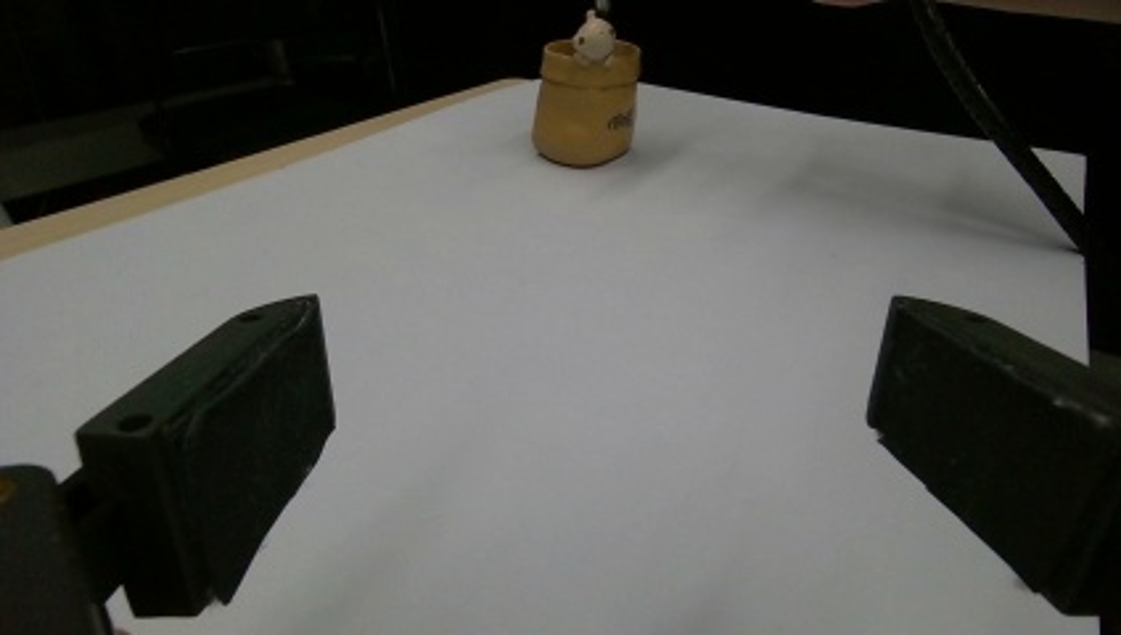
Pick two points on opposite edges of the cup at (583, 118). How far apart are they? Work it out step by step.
Actual size ≈ 7.0 cm
Edge pixels: (581, 166), (587, 66)
Apparent size = √((587 - 581)² + (166 - 66)²) = 100 px
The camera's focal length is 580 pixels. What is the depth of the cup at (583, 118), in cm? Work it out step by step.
Distance = focal length · actual size / apparent size = 580 · 7.0 / 100 = 40.6 cm
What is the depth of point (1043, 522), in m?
0.070
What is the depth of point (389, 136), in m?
0.498
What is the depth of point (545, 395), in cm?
24.0
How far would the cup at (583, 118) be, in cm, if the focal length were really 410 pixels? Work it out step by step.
Distance = focal length · actual size / apparent size = 410 · 7.0 / 100 = 28.7 cm
